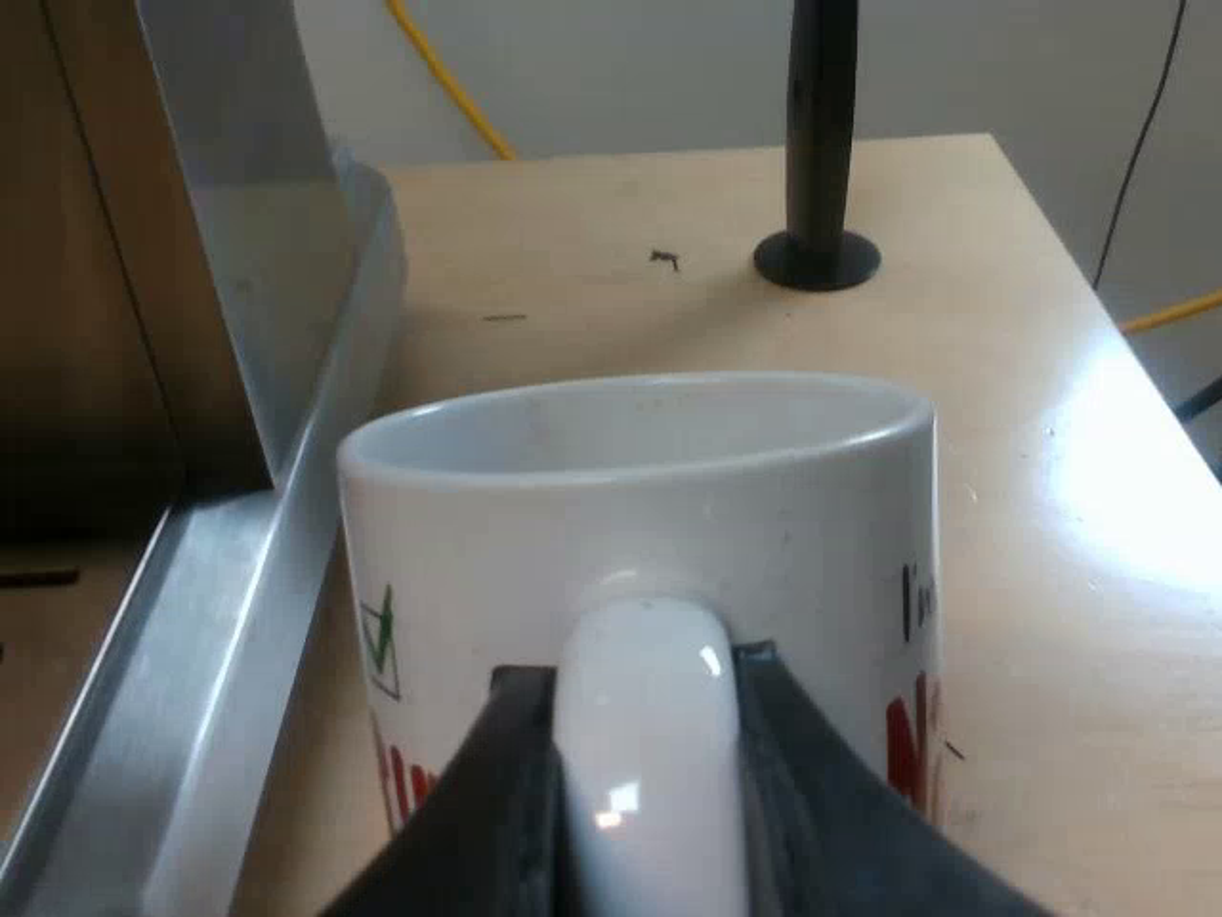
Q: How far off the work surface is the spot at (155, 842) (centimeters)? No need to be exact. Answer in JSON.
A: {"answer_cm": 5}
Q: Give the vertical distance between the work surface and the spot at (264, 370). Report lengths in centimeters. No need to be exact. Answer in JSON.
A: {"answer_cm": 8}
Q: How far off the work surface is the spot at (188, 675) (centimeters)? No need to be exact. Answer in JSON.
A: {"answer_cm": 5}
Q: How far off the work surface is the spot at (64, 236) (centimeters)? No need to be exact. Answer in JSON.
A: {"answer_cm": 12}
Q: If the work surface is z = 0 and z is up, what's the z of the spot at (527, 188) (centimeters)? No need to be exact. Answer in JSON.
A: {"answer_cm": 0}
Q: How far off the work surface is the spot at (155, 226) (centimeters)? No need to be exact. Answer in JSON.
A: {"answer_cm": 12}
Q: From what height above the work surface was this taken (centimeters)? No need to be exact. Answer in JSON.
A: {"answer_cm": 23}
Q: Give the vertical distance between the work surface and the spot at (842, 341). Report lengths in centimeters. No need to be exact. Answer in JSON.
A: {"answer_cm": 0}
